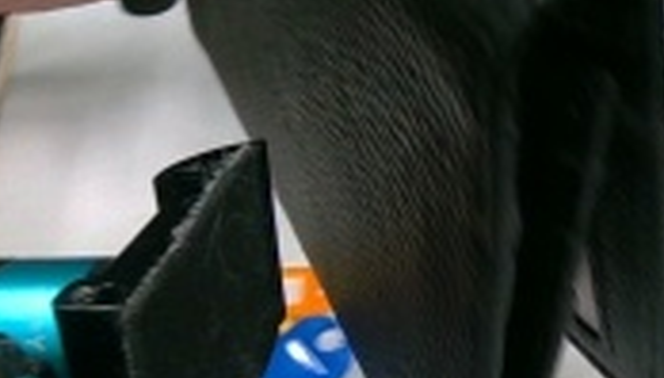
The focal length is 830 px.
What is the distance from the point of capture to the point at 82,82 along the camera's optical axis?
40.7 cm

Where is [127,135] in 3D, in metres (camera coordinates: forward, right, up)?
(0.362, -0.081, 0.021)

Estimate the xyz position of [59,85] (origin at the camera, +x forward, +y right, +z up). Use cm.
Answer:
(40.9, -12.0, 4.6)

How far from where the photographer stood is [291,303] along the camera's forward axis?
25.8 centimetres

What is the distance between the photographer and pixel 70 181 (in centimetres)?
34.5

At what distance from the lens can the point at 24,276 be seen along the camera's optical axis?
0.086m

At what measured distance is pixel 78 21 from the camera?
0.460 meters

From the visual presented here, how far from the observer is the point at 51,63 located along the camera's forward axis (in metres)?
0.428

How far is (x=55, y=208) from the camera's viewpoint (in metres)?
0.332

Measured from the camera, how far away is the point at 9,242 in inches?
12.64

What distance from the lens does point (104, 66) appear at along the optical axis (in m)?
0.414
